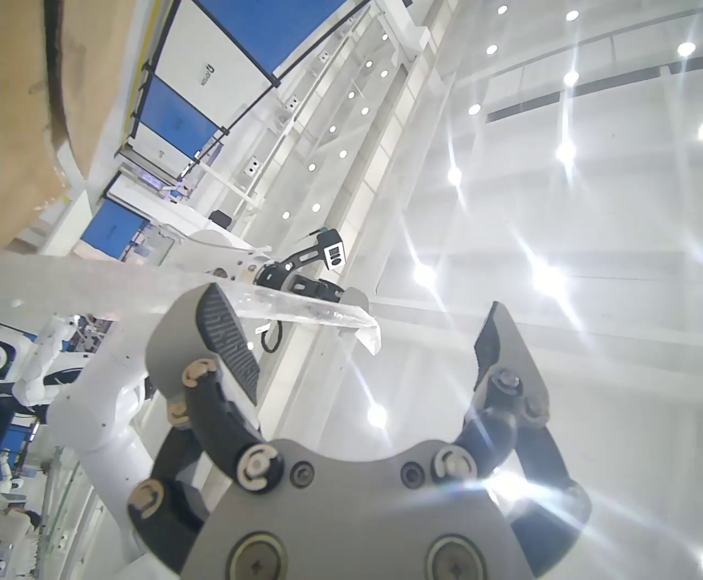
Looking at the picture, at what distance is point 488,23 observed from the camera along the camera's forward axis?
571.8cm

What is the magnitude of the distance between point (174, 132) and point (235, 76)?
1828mm

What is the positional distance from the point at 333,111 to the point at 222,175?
3387 millimetres

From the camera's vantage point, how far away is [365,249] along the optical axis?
20.742ft

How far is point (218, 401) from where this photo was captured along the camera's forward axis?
73 mm

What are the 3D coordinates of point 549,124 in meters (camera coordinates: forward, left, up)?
(4.378, -3.330, 2.903)

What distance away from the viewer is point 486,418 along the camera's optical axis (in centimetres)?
7.1

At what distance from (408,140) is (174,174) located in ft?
16.84

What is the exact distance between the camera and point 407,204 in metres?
5.93

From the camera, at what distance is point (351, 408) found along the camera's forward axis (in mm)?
5083

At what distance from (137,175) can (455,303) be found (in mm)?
6429

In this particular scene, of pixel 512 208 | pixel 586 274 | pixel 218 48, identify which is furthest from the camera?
pixel 512 208

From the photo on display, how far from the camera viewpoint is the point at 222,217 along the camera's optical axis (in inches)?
244.22

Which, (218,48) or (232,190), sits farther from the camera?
(232,190)

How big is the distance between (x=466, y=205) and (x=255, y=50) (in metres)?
4.16

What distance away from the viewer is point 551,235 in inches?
157.22

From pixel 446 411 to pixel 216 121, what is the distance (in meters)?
5.20

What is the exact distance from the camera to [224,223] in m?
6.26

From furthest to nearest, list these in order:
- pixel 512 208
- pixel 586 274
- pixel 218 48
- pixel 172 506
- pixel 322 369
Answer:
pixel 322 369 > pixel 512 208 > pixel 586 274 > pixel 218 48 > pixel 172 506

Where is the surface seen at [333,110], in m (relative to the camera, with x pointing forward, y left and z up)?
(6.869, 0.695, 4.807)

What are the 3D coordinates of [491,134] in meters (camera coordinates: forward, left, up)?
(5.069, -2.603, 3.076)

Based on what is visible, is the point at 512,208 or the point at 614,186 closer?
the point at 614,186
